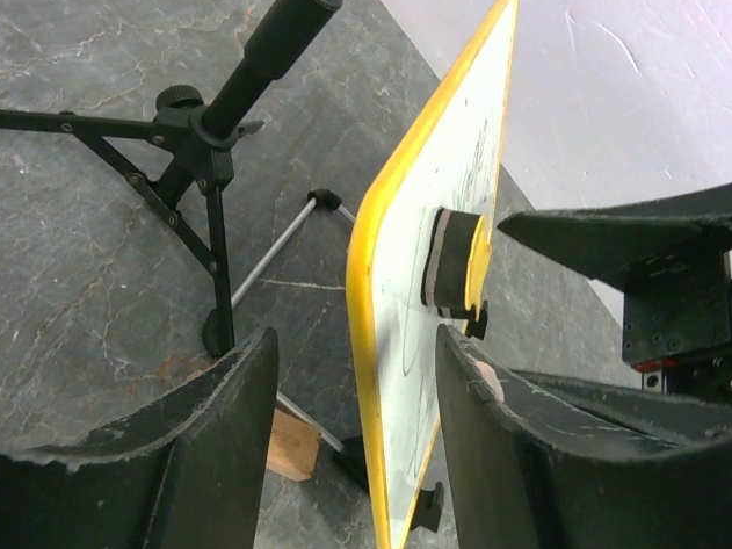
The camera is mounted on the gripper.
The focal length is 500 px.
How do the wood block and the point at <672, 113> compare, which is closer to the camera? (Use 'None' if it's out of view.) the wood block
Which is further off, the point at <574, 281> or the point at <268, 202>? the point at <574, 281>
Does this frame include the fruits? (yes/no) no
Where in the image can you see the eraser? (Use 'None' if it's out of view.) <450, 265>
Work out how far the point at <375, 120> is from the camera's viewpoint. 457mm
